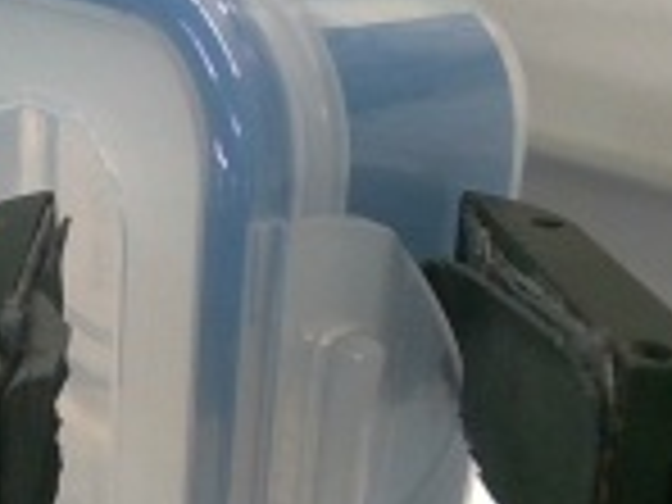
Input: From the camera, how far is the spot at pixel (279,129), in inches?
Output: Roughly 3 in
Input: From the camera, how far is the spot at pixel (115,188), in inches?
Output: Roughly 4 in
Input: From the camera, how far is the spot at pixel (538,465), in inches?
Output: Roughly 3 in
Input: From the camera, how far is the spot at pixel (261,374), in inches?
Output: Roughly 3 in
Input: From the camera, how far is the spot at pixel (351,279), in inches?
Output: Roughly 3 in
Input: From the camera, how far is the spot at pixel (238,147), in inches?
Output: Roughly 3 in
